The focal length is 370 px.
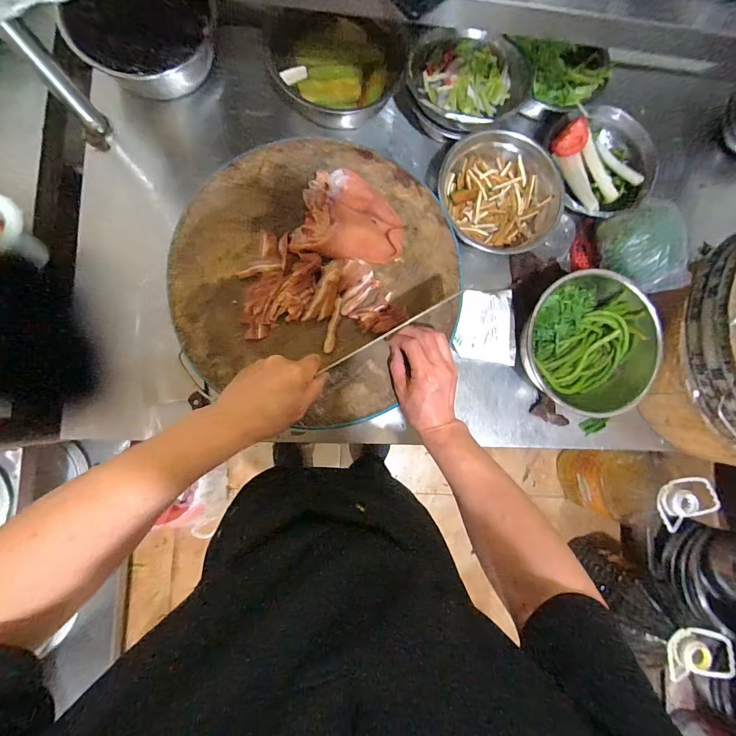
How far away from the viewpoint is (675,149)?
2.605 ft

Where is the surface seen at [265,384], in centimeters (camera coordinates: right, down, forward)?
(-10.3, 1.7, 37.4)

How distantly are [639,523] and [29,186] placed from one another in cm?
188.2

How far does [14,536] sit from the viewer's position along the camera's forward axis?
25.9 centimetres

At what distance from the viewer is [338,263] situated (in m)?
0.509

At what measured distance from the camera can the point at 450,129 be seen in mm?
649

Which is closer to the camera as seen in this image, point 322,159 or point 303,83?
point 322,159

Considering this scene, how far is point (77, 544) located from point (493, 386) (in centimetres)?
61.9

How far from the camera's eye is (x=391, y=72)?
27.13 inches

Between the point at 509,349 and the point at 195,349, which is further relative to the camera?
the point at 509,349

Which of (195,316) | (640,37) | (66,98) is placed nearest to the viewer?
(195,316)

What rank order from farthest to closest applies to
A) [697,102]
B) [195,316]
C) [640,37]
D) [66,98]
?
[697,102] → [640,37] → [66,98] → [195,316]

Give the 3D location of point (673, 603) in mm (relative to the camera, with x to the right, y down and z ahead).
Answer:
(1007, 776, 1226)

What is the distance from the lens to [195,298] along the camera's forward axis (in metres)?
0.504

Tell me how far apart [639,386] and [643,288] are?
0.568ft

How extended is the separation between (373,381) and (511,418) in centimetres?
31.9

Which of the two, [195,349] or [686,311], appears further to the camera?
[686,311]

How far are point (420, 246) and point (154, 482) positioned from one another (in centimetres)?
43.9

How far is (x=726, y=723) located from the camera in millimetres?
1148

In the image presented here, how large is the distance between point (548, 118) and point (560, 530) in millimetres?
1549

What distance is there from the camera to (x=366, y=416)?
519 mm

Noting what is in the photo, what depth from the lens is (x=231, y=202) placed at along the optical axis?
1.711ft

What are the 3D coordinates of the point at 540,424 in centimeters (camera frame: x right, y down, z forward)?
(32.1, 10.6, 69.3)
